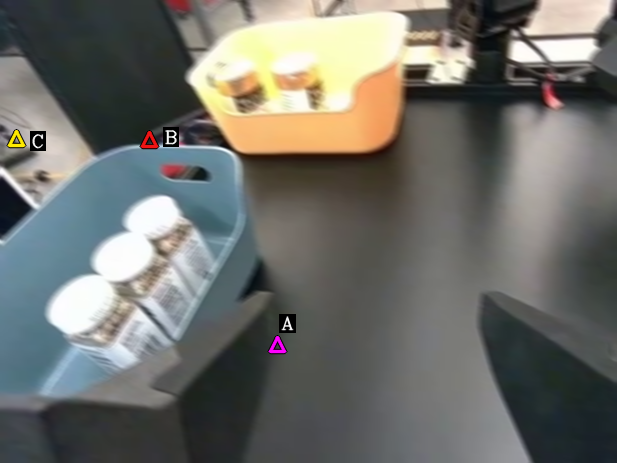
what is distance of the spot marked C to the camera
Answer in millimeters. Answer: 3100 millimetres
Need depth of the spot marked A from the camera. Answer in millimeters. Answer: 389 millimetres
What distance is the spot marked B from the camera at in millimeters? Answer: 1817 millimetres
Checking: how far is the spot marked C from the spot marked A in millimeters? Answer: 3479 millimetres
